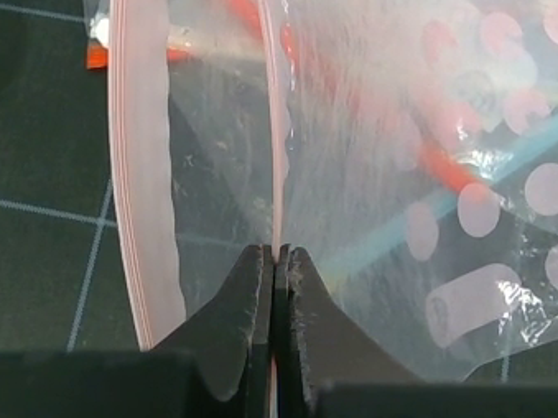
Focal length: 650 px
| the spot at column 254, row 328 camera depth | 4 in |
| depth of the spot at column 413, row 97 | 13 in |
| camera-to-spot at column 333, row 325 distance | 4 in |
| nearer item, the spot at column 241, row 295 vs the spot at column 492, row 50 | the spot at column 241, row 295 |
